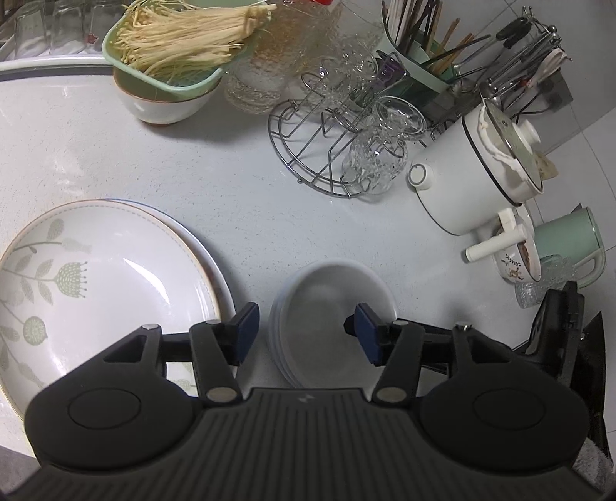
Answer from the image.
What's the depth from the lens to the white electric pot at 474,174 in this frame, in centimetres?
34.9
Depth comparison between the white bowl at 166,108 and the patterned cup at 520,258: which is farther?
patterned cup
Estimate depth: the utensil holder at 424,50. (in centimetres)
36.2
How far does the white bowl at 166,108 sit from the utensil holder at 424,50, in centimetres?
39.2
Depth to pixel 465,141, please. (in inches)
13.8
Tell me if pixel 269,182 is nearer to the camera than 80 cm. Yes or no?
Yes.
